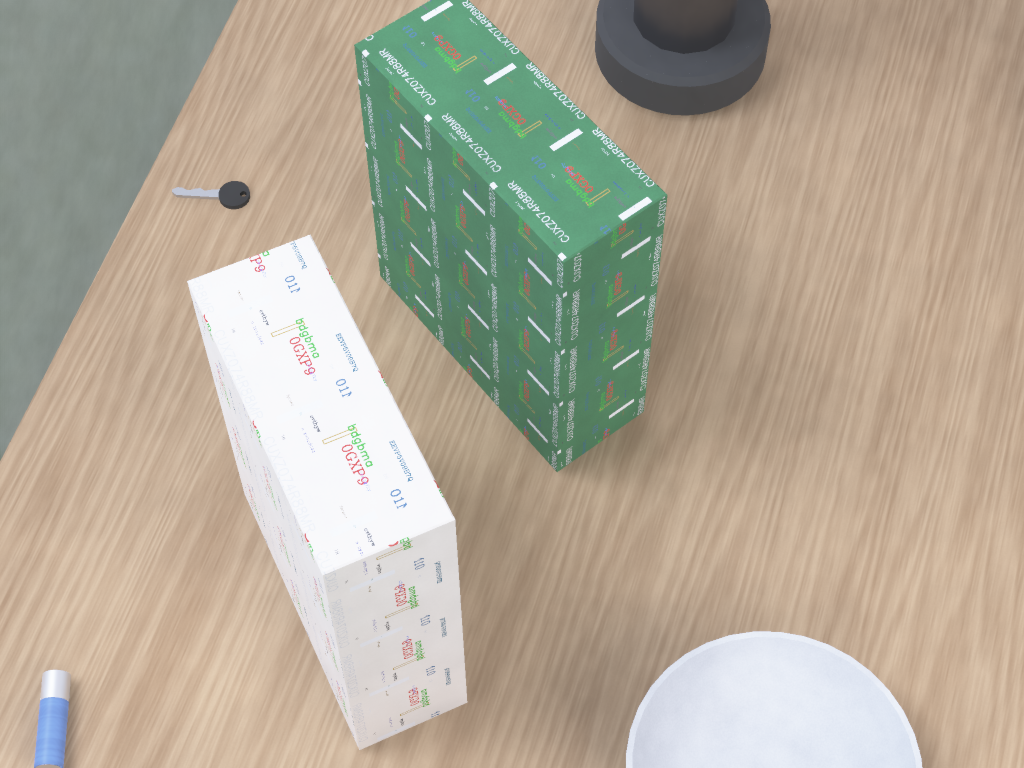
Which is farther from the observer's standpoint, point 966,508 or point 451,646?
point 966,508

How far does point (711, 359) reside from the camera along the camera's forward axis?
107.6cm

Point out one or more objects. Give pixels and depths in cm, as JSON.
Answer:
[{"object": "battery", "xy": [52, 719], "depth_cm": 95.3}, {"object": "box", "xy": [337, 488], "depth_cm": 80.1}]

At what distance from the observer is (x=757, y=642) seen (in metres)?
0.951

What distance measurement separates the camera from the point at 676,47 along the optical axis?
3.745 feet

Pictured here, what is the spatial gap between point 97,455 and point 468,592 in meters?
0.220

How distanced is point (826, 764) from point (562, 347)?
24.6 cm

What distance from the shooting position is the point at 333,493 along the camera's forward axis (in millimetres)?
799

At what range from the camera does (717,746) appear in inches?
37.61

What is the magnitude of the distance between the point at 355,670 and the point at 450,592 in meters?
0.063

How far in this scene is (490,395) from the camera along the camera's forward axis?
3.477ft

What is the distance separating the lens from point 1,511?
3.376ft

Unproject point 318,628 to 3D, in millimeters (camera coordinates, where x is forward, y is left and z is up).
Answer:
(907, 92, -116)

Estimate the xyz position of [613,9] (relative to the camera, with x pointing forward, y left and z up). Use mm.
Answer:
(1163, -62, 228)

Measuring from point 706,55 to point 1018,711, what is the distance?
1.399 feet

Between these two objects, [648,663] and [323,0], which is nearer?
[648,663]

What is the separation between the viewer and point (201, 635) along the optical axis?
99.2cm

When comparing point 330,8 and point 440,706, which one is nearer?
point 440,706
